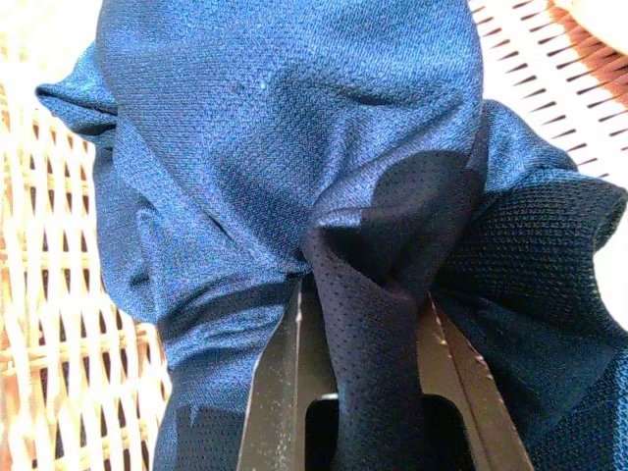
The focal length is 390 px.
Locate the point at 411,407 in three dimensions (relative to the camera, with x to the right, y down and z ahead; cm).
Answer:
(1.8, 3.0, 6.7)

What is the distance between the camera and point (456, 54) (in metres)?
0.085

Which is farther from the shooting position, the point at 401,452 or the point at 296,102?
the point at 296,102

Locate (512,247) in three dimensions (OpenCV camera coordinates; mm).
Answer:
(50, 2, 96)

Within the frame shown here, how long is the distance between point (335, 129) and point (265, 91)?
0.70 inches

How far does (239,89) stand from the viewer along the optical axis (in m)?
0.087

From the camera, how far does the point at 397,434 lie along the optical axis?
6.5 centimetres

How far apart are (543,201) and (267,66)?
7.3 cm

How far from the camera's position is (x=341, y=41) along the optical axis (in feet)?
0.271

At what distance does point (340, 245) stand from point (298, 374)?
2.8 cm

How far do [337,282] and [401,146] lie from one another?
35 mm

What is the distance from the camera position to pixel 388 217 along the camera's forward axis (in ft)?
0.274

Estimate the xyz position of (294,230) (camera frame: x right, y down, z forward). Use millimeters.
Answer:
(-4, -2, 96)

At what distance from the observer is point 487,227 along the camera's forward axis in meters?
0.099

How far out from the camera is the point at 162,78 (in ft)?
0.303

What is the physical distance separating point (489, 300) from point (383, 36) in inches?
2.78

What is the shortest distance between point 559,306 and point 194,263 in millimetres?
93

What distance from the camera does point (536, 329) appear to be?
0.097 m

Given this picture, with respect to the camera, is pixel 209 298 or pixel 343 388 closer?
pixel 343 388

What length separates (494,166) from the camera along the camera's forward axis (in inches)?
3.87

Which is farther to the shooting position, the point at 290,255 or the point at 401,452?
the point at 290,255
